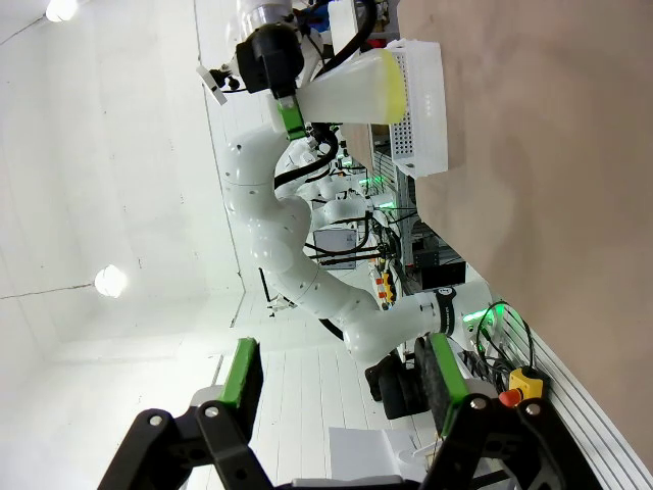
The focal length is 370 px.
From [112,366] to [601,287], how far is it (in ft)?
14.207

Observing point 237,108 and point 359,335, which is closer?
point 359,335

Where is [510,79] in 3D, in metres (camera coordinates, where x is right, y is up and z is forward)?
(0.246, 0.233, 0.422)

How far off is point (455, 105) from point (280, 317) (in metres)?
3.839

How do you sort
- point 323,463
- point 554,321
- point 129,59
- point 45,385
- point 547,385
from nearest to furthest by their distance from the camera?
point 554,321 → point 547,385 → point 323,463 → point 45,385 → point 129,59

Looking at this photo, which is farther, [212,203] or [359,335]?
[212,203]

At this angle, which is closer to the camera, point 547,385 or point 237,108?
point 547,385

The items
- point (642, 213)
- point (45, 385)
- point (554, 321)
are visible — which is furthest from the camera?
point (45, 385)

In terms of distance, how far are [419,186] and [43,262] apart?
496.1 cm

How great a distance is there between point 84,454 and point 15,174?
11.322 ft

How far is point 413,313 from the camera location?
2.899ft

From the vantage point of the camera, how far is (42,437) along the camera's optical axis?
7.551 ft

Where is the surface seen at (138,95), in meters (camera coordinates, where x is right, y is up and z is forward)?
(-2.425, 1.962, 3.942)

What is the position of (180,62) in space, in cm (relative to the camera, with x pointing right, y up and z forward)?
(-185.4, 232.4, 389.4)

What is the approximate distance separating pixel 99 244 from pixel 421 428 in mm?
4604

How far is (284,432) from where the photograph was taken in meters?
2.522

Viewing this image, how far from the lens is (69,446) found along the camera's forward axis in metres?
2.269

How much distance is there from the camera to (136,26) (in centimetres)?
361.5

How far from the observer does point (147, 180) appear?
14.190 feet

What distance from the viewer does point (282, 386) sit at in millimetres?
3033

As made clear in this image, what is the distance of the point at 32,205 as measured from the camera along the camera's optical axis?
3.640m

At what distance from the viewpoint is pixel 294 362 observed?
3.339 m

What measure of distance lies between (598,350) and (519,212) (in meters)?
0.229
